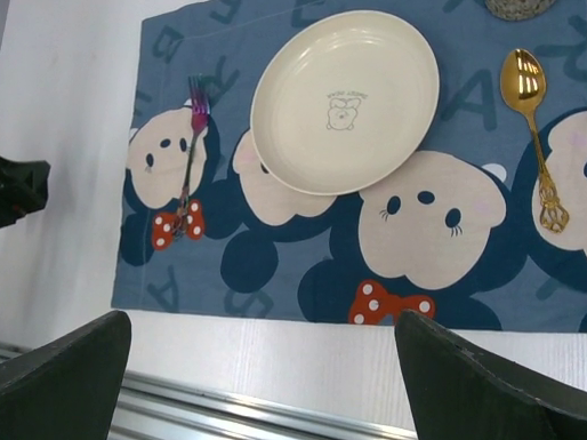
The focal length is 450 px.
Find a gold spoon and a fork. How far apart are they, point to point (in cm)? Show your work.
Gold spoon: at (522, 74), depth ≈ 39.0 cm
Fork: at (200, 102), depth ≈ 57.3 cm
Offset across the image ≈ 31.5 cm
Depth offset = 57.3 - 39.0 = 18.3 cm
Total distance = sqrt(offset across the image^2 + depth offset^2) = sqrt(31.5^2 + 18.3^2) = 36.4 cm
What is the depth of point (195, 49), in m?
0.592
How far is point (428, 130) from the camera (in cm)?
43.6
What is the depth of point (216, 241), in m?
0.531
